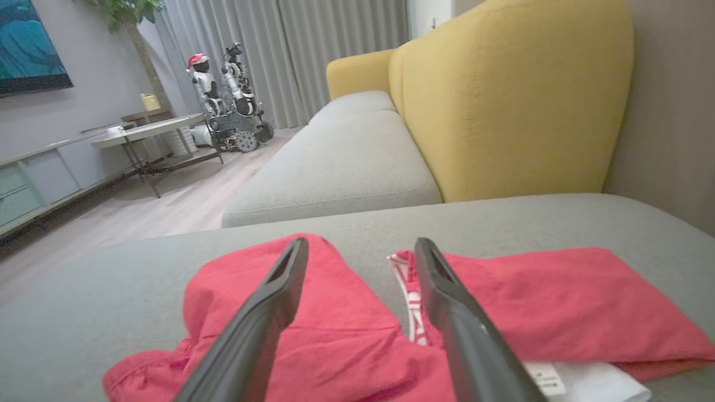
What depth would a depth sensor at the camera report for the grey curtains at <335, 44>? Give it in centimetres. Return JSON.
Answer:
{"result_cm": 317.6}
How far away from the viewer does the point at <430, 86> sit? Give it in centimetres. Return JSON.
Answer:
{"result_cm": 73.1}
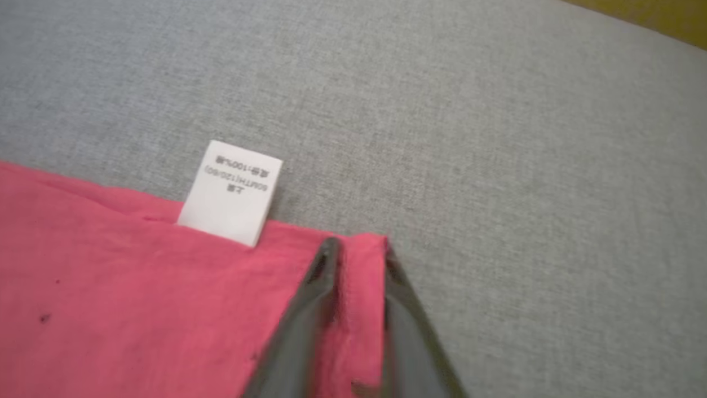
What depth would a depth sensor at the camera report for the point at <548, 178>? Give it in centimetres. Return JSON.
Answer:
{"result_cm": 12.2}
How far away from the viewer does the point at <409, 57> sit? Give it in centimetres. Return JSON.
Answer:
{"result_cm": 14.5}
